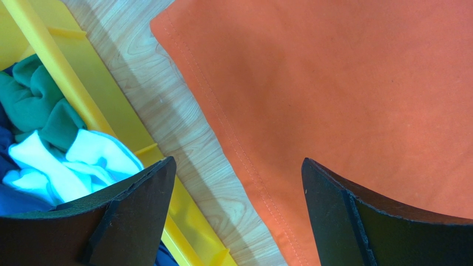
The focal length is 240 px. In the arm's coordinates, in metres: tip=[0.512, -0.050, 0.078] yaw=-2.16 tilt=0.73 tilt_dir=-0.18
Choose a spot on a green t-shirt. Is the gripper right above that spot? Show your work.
Green t-shirt: pixel (33, 105)
Going straight down, the gripper lands at: (263, 142)
Offset right in the image ≈ -0.148 m
Offset up in the image ≈ 0.034 m
Image right, in the arm's axes = (cos(yaw), sin(yaw)) = (cos(-2.16), sin(-2.16)) = (-0.556, -0.831)
Image up, in the arm's axes = (-sin(yaw), cos(yaw)) = (0.831, -0.556)
Move = offset right × image right + offset up × image up = -0.148 × (-0.556, -0.831) + 0.034 × (0.831, -0.556) = (0.111, 0.104) m
Goal = tip + move = (0.512, -0.050) + (0.111, 0.104) = (0.623, 0.054) m
Length of the move = √(0.111² + 0.104²) = 0.152 m
Lined up (within 0.02 m)? 0.152 ≥ 0.02, so no
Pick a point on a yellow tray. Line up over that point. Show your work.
Yellow tray: pixel (83, 94)
Going straight down, the gripper lands at: (263, 142)
Offset right in the image ≈ -0.127 m
Offset up in the image ≈ 0.042 m
Image right, in the arm's axes = (cos(yaw), sin(yaw)) = (cos(-2.16), sin(-2.16)) = (-0.556, -0.831)
Image up, in the arm's axes = (-sin(yaw), cos(yaw)) = (0.831, -0.556)
Move = offset right × image right + offset up × image up = -0.127 × (-0.556, -0.831) + 0.042 × (0.831, -0.556) = (0.106, 0.082) m
Goal = tip + move = (0.512, -0.050) + (0.106, 0.082) = (0.618, 0.032) m
Length of the move = √(0.106² + 0.082²) = 0.134 m
Already lined up (within 0.02 m)? 0.134 ≥ 0.02, so no
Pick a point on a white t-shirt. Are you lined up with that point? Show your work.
White t-shirt: pixel (72, 166)
Going straight down, the gripper lands at: (263, 142)
Offset right in the image ≈ -0.129 m
Offset up in the image ≈ -0.013 m
Image right, in the arm's axes = (cos(yaw), sin(yaw)) = (cos(-2.16), sin(-2.16)) = (-0.556, -0.831)
Image up, in the arm's axes = (-sin(yaw), cos(yaw)) = (0.831, -0.556)
Move = offset right × image right + offset up × image up = -0.129 × (-0.556, -0.831) + (-0.013) × (0.831, -0.556) = (0.061, 0.114) m
Goal = tip + move = (0.512, -0.050) + (0.061, 0.114) = (0.573, 0.064) m
Length of the move = √(0.061² + 0.114²) = 0.129 m
Lined up (within 0.02 m)? 0.129 ≥ 0.02, so no
